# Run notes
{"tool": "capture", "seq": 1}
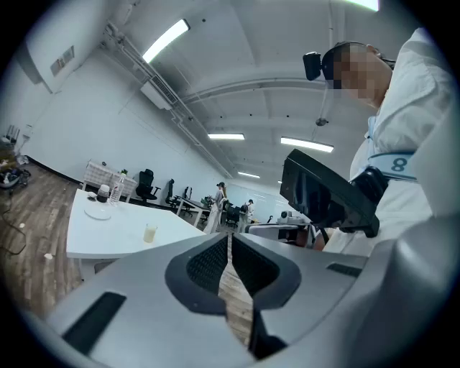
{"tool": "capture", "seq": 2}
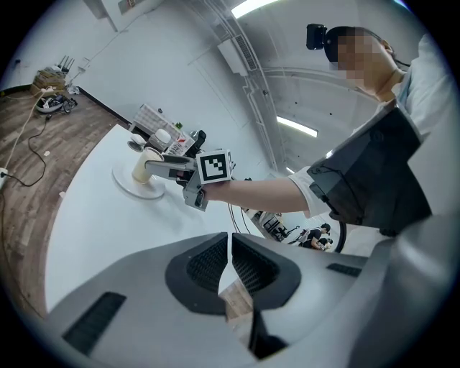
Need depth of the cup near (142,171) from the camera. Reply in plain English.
About 0.7 feet.
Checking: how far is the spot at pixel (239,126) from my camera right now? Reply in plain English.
Depth: 11.9 feet.
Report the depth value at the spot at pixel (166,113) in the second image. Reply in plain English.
Around 7.1 feet.
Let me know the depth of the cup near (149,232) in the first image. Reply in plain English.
About 1.4 feet.
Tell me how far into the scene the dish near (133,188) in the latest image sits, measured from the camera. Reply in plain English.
Approximately 0.7 feet.
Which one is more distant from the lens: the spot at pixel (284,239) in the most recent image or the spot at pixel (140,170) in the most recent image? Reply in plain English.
Looks like the spot at pixel (284,239) in the most recent image.
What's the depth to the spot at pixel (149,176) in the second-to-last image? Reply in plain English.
9.2 feet, roughly.
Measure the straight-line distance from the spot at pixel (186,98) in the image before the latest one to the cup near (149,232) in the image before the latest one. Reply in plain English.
Roughly 11.1 feet.
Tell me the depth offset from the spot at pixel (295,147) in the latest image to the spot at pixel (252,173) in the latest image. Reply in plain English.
Something like 4.2 feet.
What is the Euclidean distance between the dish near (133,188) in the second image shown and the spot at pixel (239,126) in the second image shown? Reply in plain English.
About 13.2 feet, straight-line.
